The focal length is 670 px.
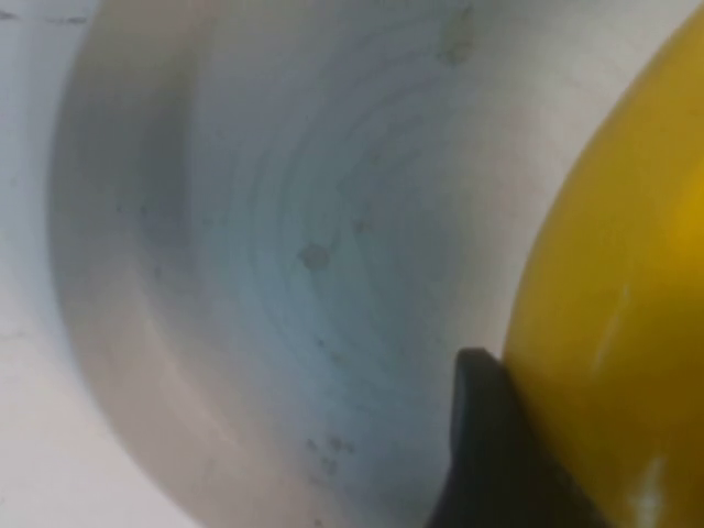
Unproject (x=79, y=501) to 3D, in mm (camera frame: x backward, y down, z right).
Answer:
(-200, 66, -80)

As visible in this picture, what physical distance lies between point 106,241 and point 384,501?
0.103 meters

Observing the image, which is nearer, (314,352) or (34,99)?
(34,99)

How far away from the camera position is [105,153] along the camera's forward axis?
16.1cm

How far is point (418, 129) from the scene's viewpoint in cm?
16.5

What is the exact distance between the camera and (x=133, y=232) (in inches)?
6.67

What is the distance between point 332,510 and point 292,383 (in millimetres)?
39

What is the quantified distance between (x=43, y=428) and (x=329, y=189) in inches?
4.30

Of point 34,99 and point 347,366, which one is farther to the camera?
point 347,366

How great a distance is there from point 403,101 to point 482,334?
0.064 m

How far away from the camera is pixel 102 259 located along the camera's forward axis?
16.8 cm

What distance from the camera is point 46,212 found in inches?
6.43

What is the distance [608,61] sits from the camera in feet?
0.523

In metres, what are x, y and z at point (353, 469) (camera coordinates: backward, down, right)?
(-0.188, 0.054, 0.001)

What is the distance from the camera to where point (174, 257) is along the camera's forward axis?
0.569 feet

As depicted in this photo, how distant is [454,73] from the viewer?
0.162 metres

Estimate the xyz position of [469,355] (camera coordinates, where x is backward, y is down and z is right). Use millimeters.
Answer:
(-113, 13, 20)

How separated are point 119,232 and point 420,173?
7.7 cm

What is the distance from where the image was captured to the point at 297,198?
170mm

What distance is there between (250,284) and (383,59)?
0.066m
